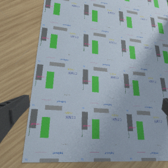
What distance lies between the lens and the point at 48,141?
185mm

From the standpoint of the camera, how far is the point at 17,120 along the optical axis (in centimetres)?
18.8

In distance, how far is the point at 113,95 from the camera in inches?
8.64

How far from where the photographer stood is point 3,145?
0.580 feet

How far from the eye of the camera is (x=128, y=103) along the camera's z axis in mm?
219

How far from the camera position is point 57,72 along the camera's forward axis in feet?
0.715

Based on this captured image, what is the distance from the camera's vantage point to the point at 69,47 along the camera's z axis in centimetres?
23.5
